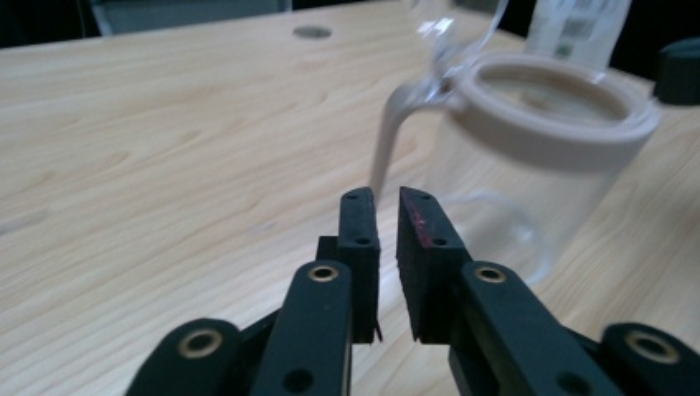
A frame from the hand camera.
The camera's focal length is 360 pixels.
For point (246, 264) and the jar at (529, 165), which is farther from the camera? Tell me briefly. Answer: Point (246, 264), it's more distant.
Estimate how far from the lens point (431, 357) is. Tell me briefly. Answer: 15.3 centimeters.
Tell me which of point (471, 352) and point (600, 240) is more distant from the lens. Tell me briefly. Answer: It would be point (600, 240).
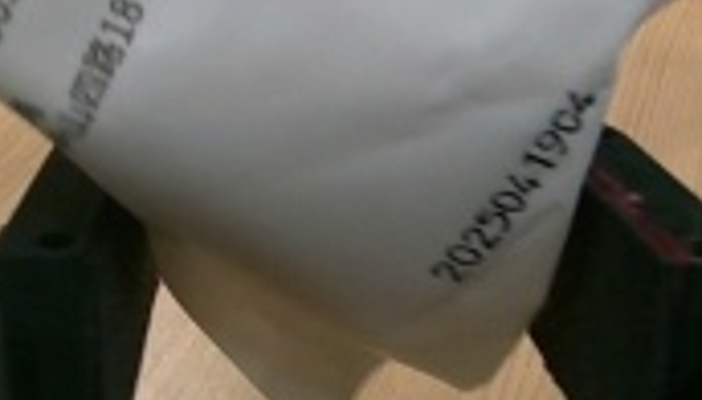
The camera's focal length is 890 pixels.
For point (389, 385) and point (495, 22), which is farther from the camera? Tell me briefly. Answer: Point (389, 385), it's more distant.
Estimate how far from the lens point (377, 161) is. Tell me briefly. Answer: 6.5 centimeters.
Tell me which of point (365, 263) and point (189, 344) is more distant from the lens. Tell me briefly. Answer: It would be point (189, 344).
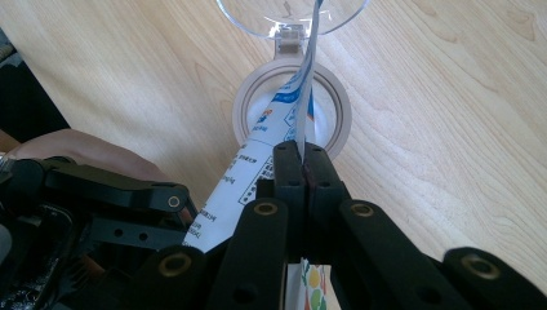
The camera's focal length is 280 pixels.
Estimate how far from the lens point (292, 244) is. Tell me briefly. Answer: 8.2 centimeters.
